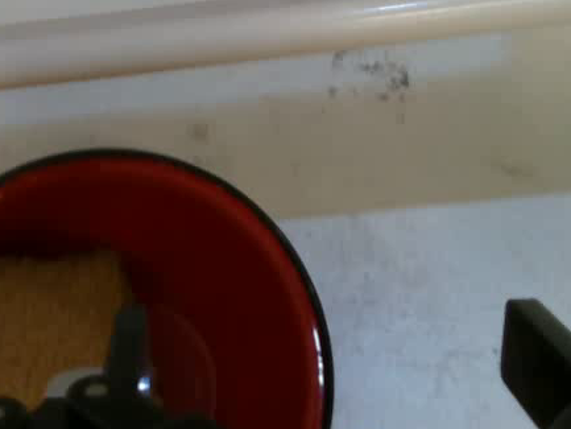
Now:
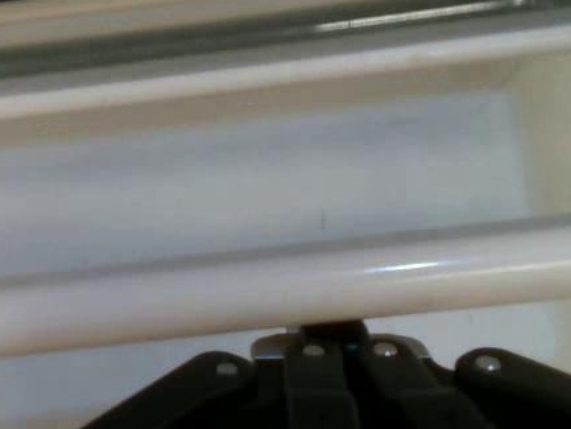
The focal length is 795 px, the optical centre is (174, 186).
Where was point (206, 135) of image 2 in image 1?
out of view
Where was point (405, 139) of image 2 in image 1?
out of view
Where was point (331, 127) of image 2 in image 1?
out of view
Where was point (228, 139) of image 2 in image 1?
out of view
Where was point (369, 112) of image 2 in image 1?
out of view
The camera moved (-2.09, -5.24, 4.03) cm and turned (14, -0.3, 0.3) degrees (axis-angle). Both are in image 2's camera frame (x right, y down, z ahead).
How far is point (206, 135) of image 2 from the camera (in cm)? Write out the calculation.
Match in image 1: out of view, so can't triangulate
Estimated depth ≈ 41.8 cm
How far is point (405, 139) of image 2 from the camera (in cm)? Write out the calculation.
Match in image 1: out of view, so can't triangulate
Estimated depth ≈ 40.4 cm
